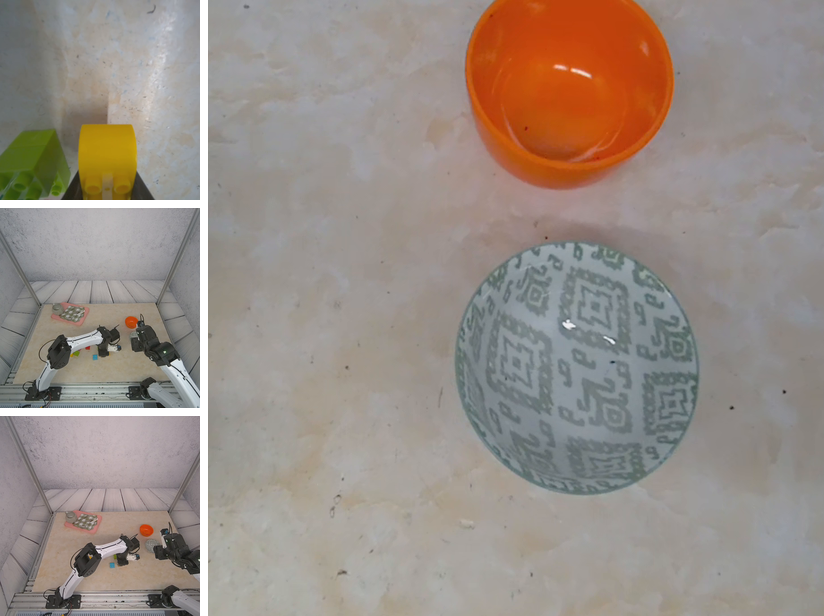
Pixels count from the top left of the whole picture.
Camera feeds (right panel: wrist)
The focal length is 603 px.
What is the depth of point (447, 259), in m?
0.368
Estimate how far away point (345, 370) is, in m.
0.349
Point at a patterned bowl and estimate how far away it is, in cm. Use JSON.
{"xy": [577, 369], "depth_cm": 33.4}
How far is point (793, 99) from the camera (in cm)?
41.4
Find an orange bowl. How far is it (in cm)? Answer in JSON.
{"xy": [568, 80], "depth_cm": 37.7}
